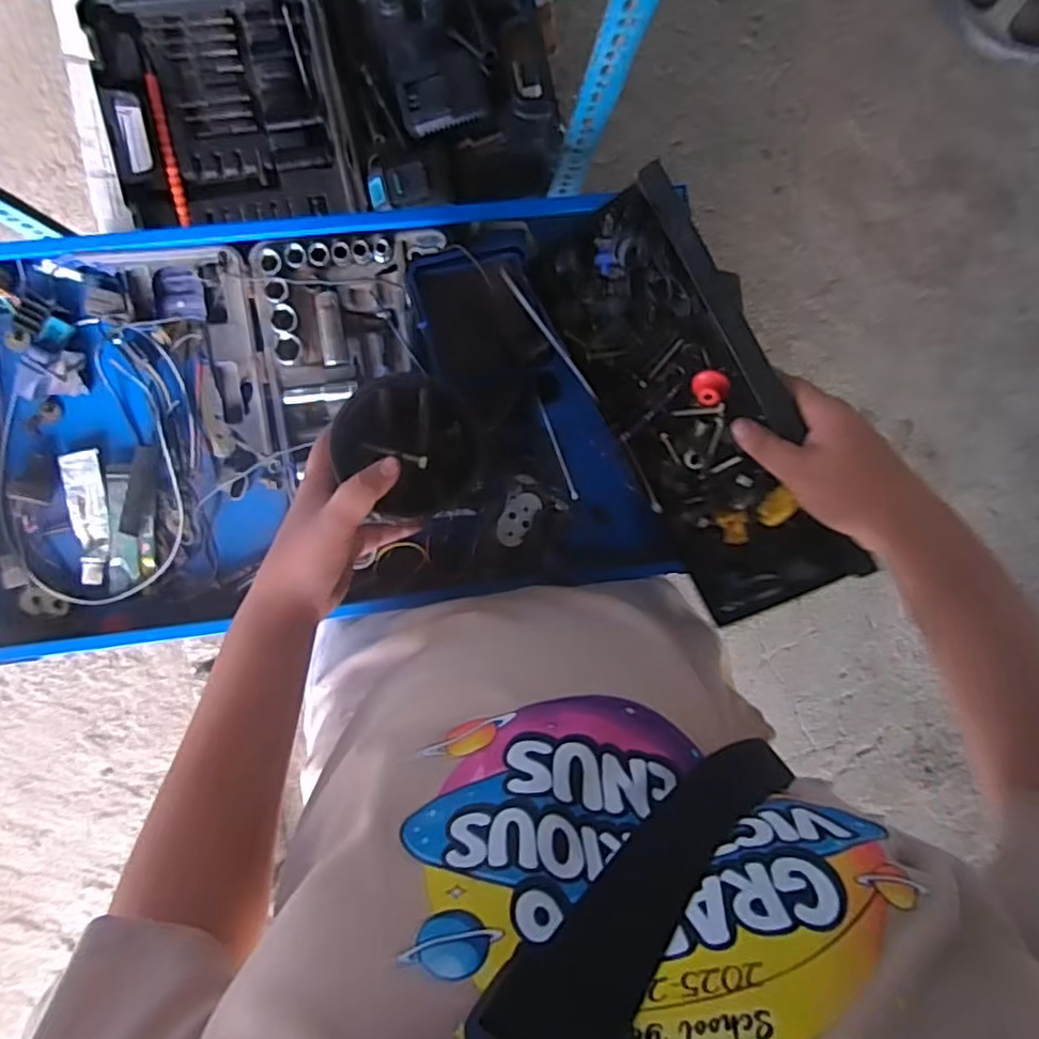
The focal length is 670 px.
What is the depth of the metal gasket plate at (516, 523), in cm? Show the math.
Edge pixels: (532, 492), (504, 546)
True span ≈ 5.8 cm
Span in the image = √((532 - 504)² + (546 - 492)²) = 61 px
Distance = focal length × true span / span in the image = 670 × 5.8 / 61 = 63.7 cm
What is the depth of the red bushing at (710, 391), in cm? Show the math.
Edge pixels: (690, 387), (731, 387)
True span ≈ 2.9 cm
Span in the image = 731 - 690 = 41 px
Distance = focal length × true span / span in the image = 670 × 2.9 / 41 = 47.4 cm
